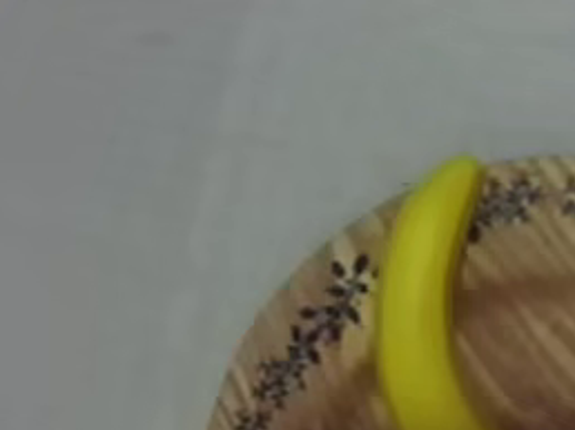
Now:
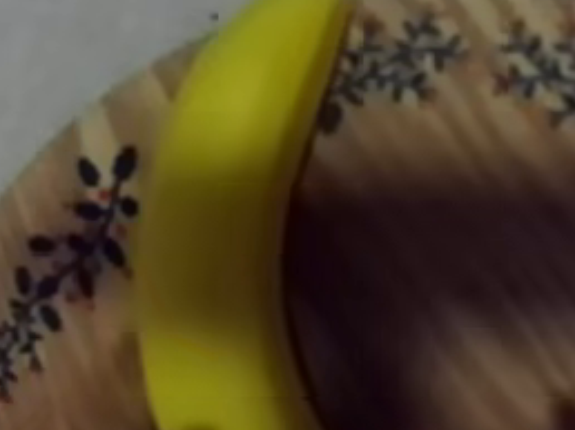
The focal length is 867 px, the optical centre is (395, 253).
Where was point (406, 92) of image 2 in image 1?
[515, 218]
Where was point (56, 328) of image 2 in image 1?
[316, 361]
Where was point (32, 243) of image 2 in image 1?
[302, 312]
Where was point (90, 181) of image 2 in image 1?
[339, 274]
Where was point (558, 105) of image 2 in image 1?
out of view
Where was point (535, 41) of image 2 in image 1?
out of view
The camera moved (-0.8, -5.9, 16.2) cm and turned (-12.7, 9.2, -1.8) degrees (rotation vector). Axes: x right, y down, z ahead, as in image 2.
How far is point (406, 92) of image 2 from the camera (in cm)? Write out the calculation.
In image 1: (515, 218)
Lens distortion: small
With the camera's turn undone = (515, 218) rotated by (12.7, -9.2, 1.8) degrees = (380, 23)
Shift in y = 23 − 92 = -69 px
Pixels from centre = 23 − 253 = -230 px
Depth = (focal length × move down − pixels from centre × move ahead) / shift = (867 × (-5.9) − (-230) × 16.2) / (-69) = (-5115.3 − (-3726)) / (-69) = -1389.3 / (-69) = 20.1 cm
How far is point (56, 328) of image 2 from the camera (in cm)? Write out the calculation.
In image 1: (316, 361)
Lens distortion: too large to triangulate
Estimated depth ≈ 21.6 cm
